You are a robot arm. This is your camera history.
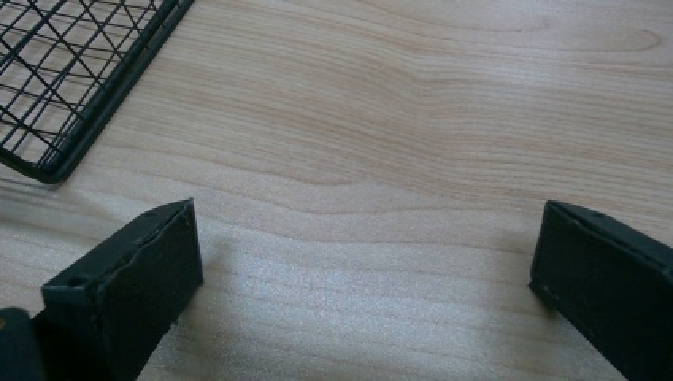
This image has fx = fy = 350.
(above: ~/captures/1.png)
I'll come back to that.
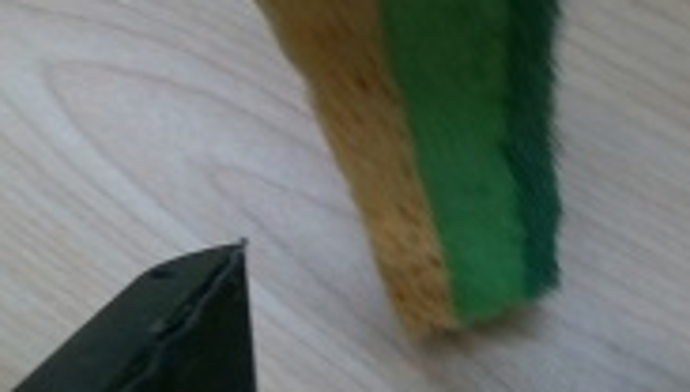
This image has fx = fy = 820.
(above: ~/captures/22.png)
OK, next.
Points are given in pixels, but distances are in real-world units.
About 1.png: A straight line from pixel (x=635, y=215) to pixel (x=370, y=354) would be 9.0 centimetres long.
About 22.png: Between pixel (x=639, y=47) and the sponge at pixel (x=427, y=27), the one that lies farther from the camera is pixel (x=639, y=47).
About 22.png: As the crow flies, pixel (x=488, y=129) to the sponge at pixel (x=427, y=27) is 1.6 centimetres.
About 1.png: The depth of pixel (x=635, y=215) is 10.3 centimetres.
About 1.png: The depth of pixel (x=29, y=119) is 12.0 centimetres.
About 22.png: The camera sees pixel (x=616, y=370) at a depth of 13.0 centimetres.
